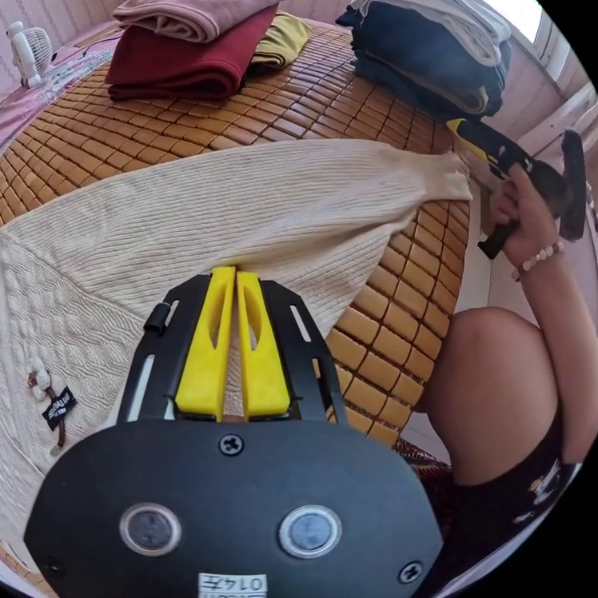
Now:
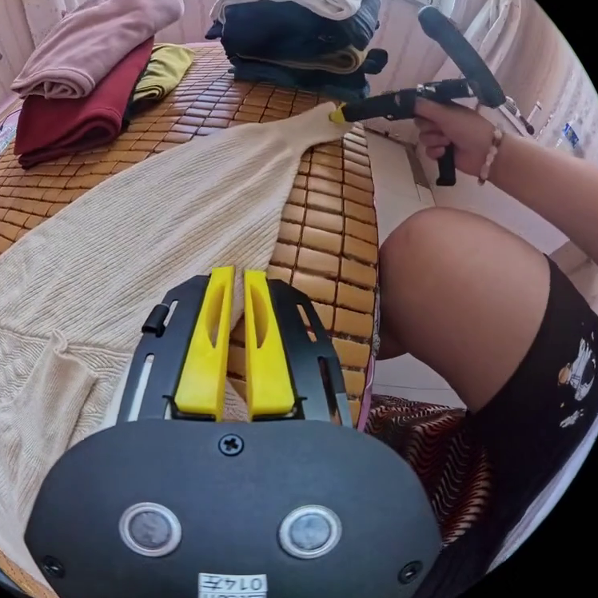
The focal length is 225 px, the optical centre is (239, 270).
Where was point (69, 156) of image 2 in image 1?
[169, 100]
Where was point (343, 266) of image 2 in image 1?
[428, 309]
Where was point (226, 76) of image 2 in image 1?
[346, 66]
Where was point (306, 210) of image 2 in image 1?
[412, 243]
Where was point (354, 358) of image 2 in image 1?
[410, 394]
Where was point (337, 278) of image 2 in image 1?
[421, 319]
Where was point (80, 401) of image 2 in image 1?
hidden
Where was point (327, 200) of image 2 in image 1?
[430, 239]
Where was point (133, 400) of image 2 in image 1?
on the gripper
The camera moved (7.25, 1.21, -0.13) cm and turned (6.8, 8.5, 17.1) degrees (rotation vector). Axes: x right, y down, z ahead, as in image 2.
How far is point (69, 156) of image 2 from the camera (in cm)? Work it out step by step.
Same point in image 1: (169, 100)
Lens distortion: too large to triangulate
Depth: about 30.4 cm
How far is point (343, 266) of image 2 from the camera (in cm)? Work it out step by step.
Same point in image 1: (428, 309)
Lens distortion: too large to triangulate
Depth: about 21.3 cm
